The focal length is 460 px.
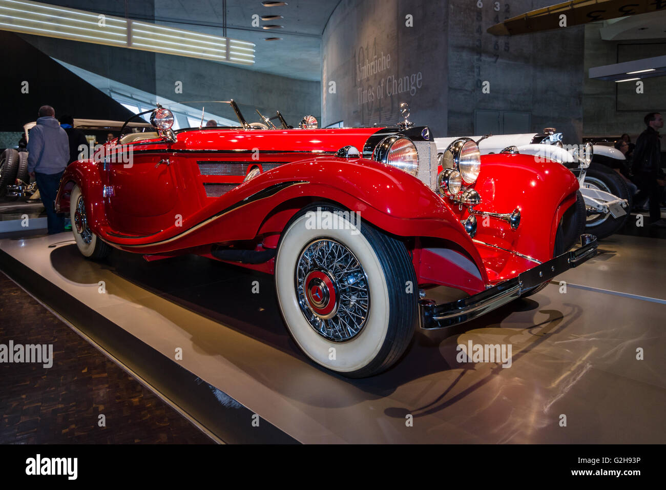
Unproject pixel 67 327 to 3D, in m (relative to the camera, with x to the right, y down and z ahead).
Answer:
(-1.69, 0.52, 2.96)

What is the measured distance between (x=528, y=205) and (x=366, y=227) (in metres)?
1.29

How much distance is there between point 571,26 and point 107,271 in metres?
8.63

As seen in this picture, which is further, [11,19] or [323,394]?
[11,19]

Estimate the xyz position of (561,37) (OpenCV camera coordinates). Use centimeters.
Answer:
(452, -411, 920)

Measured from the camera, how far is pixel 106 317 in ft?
8.70

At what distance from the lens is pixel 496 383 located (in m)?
1.88

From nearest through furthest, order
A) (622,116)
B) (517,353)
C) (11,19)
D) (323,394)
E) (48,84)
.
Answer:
(323,394) < (517,353) < (11,19) < (48,84) < (622,116)

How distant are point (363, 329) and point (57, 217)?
5.19 m

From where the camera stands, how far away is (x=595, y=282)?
11.2ft

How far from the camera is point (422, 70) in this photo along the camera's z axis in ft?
27.2

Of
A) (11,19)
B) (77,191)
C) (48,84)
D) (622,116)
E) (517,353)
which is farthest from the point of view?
(622,116)

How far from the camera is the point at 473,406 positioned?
67.2 inches

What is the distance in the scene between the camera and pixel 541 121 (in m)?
9.11

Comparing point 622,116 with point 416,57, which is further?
point 622,116

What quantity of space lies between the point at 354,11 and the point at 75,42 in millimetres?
6308

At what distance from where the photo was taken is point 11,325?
2959 millimetres

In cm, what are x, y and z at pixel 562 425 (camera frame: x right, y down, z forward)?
(77, 61, 156)

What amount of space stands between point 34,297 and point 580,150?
491cm

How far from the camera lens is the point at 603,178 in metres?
5.20

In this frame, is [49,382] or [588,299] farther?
[588,299]

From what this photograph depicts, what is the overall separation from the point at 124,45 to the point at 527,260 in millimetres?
8453

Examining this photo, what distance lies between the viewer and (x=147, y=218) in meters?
3.44
